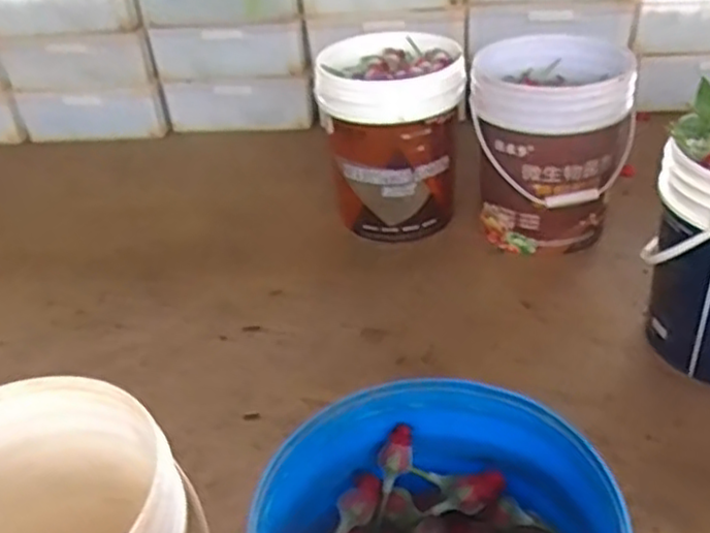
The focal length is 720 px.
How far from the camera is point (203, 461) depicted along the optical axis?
1.138 metres

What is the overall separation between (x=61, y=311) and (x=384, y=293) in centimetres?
62.4

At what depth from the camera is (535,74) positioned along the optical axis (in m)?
1.513

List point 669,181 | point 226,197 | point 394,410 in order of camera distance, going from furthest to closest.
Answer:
1. point 226,197
2. point 669,181
3. point 394,410

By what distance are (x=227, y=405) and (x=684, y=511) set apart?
0.722 m

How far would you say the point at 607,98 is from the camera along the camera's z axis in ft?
4.313

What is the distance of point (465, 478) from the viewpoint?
710 millimetres

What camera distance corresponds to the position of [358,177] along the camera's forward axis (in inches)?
59.23

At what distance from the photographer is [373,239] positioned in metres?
1.564

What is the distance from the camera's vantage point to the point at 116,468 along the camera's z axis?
832mm

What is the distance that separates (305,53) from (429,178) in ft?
2.256

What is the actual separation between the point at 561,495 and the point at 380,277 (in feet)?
2.710

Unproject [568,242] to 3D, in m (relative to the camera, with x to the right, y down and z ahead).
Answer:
(0.435, -0.050, 1.479)

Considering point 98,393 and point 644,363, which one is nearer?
point 98,393

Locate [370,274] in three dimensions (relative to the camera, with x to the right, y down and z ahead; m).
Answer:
(0.032, 0.016, 1.466)

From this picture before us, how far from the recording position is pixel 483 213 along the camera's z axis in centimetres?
151.8

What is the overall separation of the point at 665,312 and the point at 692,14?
1028 millimetres

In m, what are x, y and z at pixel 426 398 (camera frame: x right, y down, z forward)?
(0.071, 0.130, 0.713)

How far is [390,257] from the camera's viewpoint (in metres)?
1.515

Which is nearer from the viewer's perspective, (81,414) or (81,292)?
(81,414)

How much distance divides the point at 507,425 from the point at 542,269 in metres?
0.819

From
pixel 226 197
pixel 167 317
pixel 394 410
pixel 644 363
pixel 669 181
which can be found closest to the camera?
pixel 394 410

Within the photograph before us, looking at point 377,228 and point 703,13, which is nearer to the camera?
point 377,228
